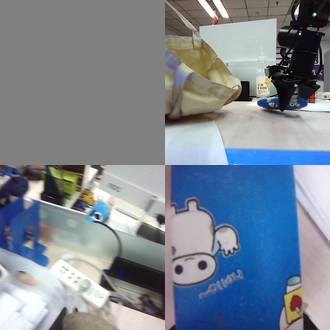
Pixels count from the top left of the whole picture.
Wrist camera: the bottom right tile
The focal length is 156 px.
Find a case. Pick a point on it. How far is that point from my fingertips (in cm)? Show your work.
Where the fingertips would meet: at (248, 307), depth ≈ 9.6 cm
Case: at (254, 234), depth ≈ 7.8 cm
Ahead = object depth - fingertip depth = 7.8 - 9.6 = -1.8 cm
Right of the fingertips ≈ 0.5 cm
Down from the fingertips ≈ -4.4 cm
Total distance = √(ahead² + right² + down²) = √((-1.8)² + 0.5² + (-4.4)²) = 4.8 cm
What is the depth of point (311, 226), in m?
0.119
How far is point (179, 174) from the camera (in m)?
0.070
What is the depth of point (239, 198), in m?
0.075
